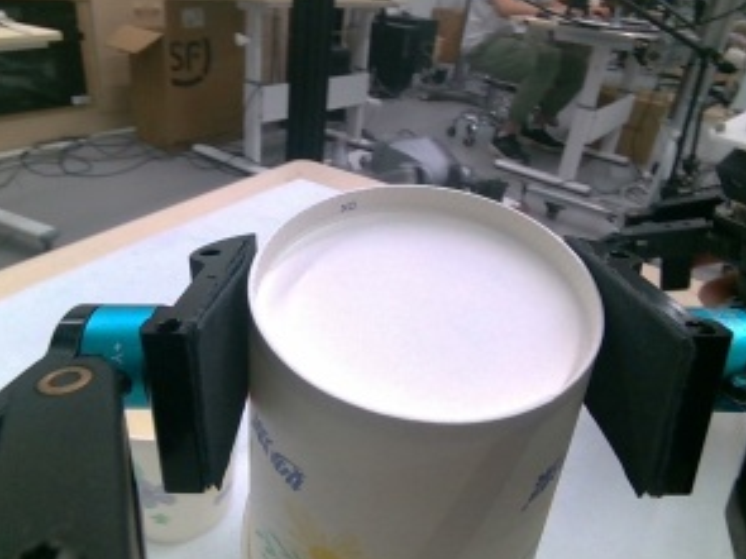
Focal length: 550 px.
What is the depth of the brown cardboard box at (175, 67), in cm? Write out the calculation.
True size ~ 60.8 cm
Edge pixels: (175, 1), (175, 145)
Size in the image = 145 - 1 = 144 px
Distance from the camera = focal length * true size / size in the image = 550 * 60.8 / 144 = 232.2 cm
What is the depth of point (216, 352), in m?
0.08
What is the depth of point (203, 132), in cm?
262.6
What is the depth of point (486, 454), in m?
0.08
